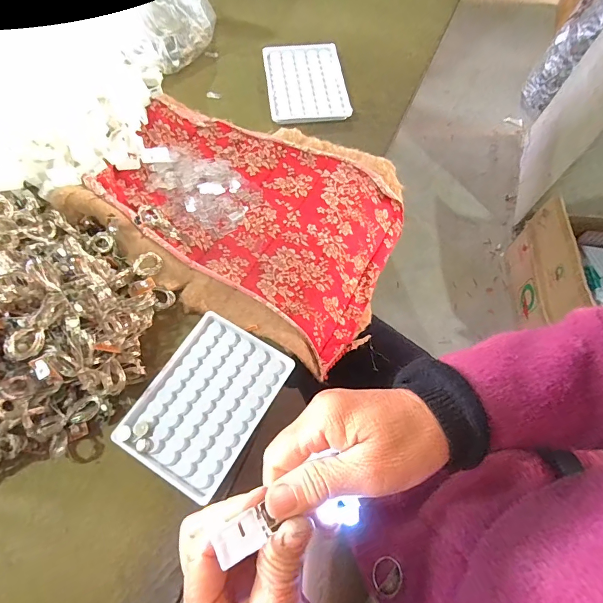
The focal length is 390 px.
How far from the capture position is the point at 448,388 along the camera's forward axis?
9.37 inches

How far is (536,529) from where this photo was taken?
0.239 meters

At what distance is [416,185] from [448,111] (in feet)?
1.378

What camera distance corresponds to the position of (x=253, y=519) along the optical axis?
220 millimetres

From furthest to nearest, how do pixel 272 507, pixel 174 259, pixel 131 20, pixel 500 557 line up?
pixel 131 20
pixel 174 259
pixel 500 557
pixel 272 507

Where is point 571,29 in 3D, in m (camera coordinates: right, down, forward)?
(0.914, -0.919, 1.330)

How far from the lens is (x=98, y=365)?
316 mm

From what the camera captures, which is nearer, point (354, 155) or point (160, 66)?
point (354, 155)

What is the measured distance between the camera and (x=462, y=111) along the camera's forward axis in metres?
1.495

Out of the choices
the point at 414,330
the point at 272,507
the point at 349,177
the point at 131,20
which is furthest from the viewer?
the point at 414,330

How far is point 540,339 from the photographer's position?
0.270 m

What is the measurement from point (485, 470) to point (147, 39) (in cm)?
59.8

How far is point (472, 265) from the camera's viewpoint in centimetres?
120.3

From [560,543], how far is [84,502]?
1.035 feet

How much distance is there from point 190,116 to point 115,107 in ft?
0.256

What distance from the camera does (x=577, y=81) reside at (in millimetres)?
1207

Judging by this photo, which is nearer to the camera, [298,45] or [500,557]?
[500,557]

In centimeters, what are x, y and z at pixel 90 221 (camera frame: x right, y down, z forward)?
(-20.1, -7.6, 37.4)

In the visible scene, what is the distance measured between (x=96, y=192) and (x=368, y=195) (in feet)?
0.884

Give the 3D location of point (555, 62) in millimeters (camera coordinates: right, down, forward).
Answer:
(905, -852, 1402)

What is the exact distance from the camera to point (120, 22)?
1.549 feet

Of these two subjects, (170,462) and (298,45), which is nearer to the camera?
(170,462)
